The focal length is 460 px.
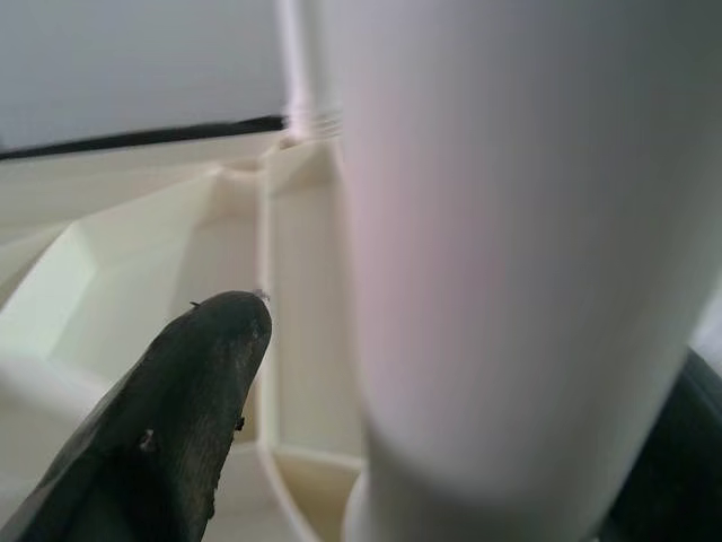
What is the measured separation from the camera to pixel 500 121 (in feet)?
0.168

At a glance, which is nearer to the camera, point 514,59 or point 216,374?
point 514,59

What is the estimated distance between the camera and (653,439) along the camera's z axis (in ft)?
0.205

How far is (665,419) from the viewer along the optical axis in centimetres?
6.2

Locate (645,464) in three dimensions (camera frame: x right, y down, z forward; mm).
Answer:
(40, 28, 63)

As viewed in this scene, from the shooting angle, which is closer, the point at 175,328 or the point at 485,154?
the point at 485,154

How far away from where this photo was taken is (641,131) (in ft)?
0.158

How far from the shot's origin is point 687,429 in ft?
0.193

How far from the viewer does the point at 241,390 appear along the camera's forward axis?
0.083 m

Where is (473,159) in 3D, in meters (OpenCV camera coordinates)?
(0.014, -0.012, 0.055)

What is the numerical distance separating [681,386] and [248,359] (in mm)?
69

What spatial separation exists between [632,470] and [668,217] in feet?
0.121

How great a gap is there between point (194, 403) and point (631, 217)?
0.209 ft

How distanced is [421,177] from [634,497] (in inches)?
2.14

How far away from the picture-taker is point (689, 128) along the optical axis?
0.158 feet

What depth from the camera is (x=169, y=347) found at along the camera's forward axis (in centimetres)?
7.0

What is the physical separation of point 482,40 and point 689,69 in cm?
2.1

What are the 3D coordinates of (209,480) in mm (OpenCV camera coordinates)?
(-23, 34, 70)

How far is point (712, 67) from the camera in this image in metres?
0.046
